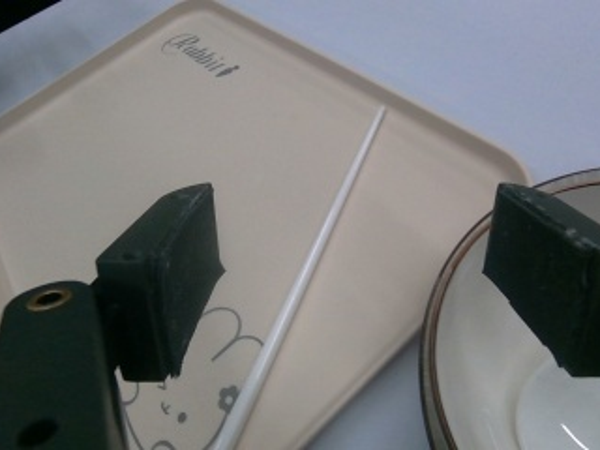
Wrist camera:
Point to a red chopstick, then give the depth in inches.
red chopstick not found
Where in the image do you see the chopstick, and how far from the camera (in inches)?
(310, 272), 8.3 inches
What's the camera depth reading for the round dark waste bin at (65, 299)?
not visible
